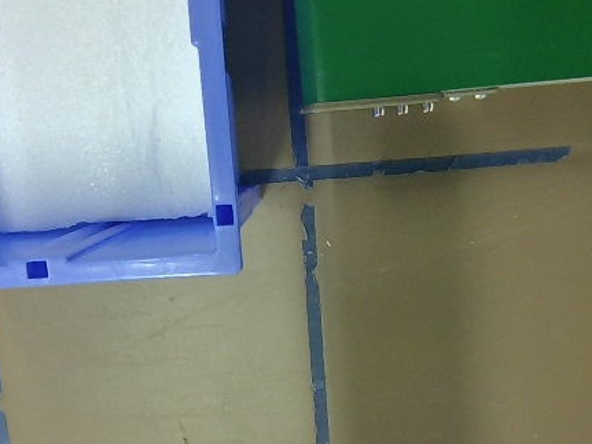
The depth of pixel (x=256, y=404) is 18.5 inches.
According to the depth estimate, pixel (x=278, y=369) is 18.4 inches from the camera.
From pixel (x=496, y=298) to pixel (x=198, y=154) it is 9.2 inches.
